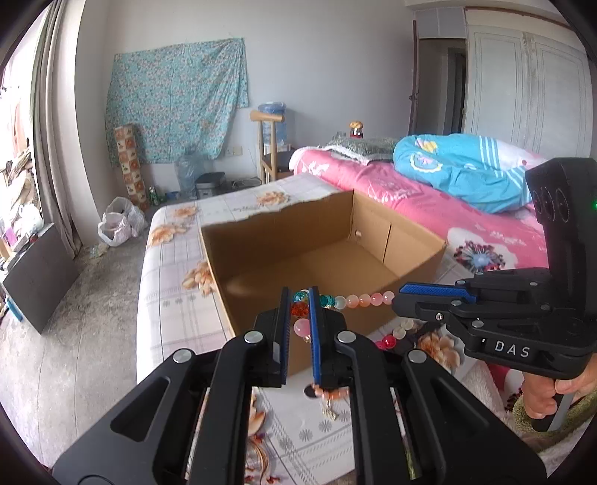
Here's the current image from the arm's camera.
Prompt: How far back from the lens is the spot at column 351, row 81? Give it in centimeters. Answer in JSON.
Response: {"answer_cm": 199.8}

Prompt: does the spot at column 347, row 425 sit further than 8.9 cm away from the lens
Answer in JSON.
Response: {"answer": true}

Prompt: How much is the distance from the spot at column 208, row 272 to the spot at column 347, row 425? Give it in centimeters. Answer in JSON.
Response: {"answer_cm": 34.6}

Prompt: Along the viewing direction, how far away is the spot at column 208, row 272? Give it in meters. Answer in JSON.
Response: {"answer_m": 0.408}

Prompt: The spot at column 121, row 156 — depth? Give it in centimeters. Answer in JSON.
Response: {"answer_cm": 137.3}

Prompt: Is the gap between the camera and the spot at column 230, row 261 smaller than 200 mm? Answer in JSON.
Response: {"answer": false}

